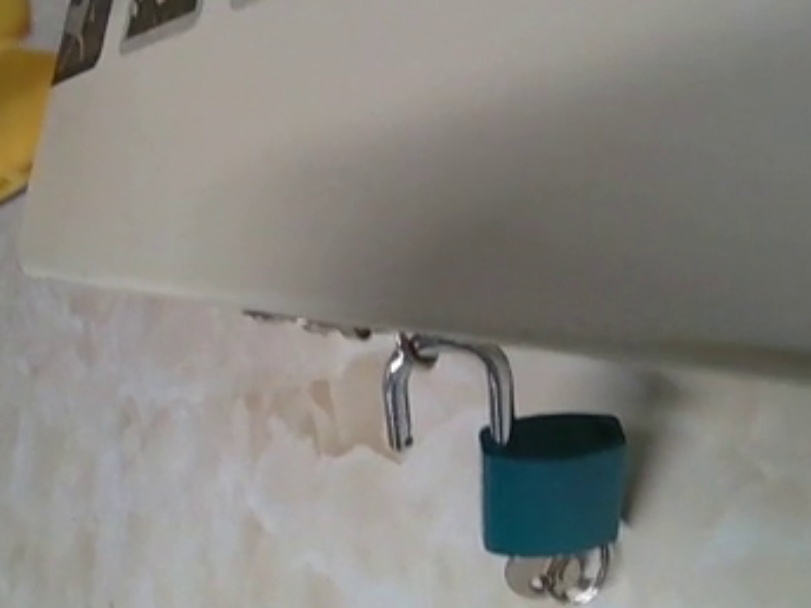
remaining end effector advance to the teal-blue padlock at 550,465? In cm, please. 4.7
Which way, and how far, should the hand shift sideways to be centered on the teal-blue padlock at 550,465? In cm, please. right 2.4
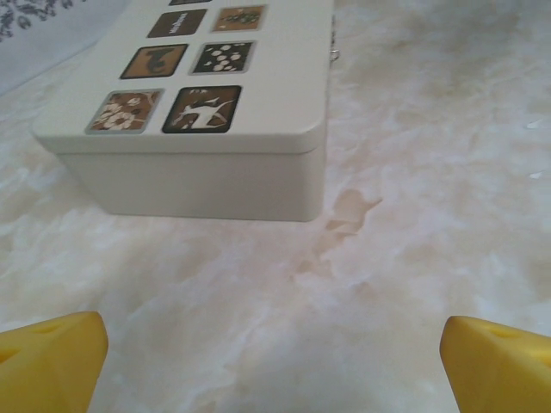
remaining end effector advance to the box lid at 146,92? In cm, please. 14.6
Which way, and how far, should the hand shift sideways to be centered on the box lid? In cm, please. left 7.7
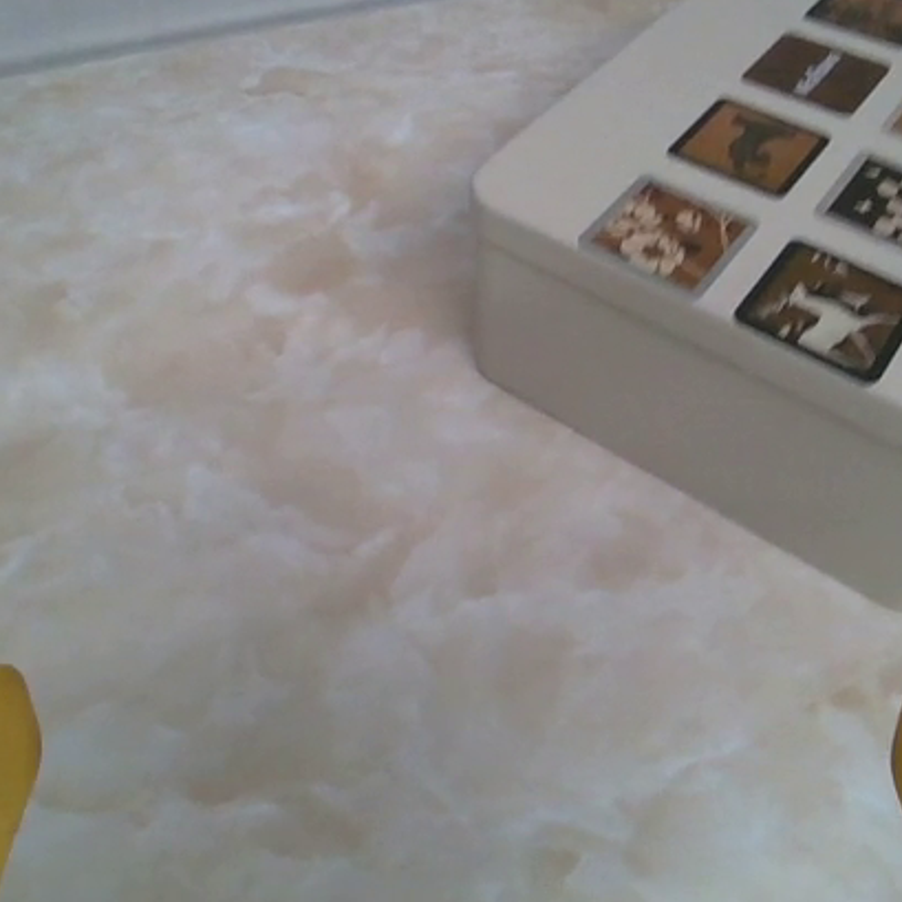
remaining end effector advance to the box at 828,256? In cm, please. 16.5
Which way, and how far, should the hand shift sideways to be centered on the box? In cm, please. right 10.1
